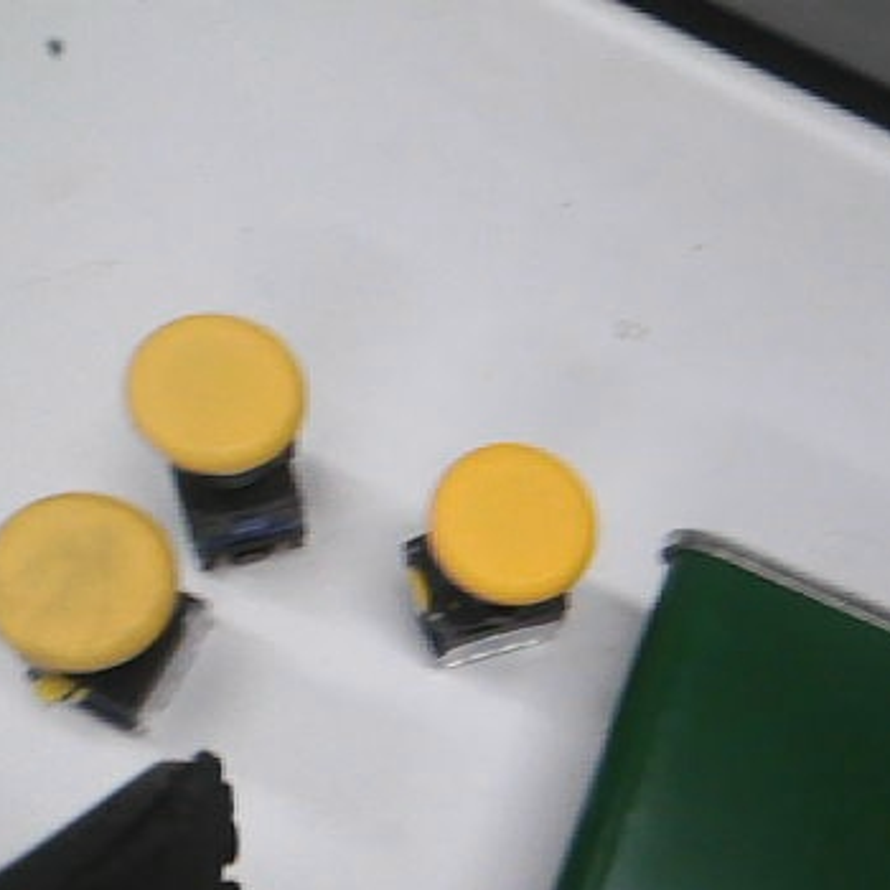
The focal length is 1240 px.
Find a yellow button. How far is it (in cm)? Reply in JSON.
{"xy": [212, 382], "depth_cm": 27.5}
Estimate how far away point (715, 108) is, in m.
0.421
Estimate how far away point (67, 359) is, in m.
0.348
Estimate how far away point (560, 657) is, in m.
0.346
